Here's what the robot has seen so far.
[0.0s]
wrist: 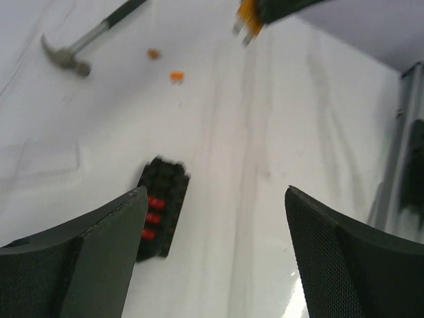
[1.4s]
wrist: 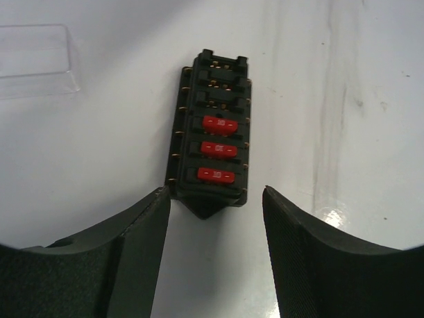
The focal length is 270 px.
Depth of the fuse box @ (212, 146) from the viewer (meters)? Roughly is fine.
0.16 m
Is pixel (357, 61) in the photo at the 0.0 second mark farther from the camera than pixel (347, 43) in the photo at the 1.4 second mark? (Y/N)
Y
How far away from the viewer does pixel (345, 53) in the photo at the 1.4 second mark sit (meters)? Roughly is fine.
0.24 m
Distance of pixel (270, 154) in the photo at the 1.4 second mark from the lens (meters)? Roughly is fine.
0.19 m
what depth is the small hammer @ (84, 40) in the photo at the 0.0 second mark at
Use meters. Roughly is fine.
0.39 m
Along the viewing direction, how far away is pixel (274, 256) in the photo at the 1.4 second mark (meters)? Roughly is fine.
0.12 m
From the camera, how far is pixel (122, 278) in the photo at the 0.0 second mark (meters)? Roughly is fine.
0.11 m
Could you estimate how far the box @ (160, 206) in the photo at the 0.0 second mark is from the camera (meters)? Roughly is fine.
0.26 m
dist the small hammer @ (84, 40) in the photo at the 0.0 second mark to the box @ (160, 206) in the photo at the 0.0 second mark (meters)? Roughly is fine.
0.28 m
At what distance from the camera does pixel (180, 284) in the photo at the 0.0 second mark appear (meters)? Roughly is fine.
0.25 m
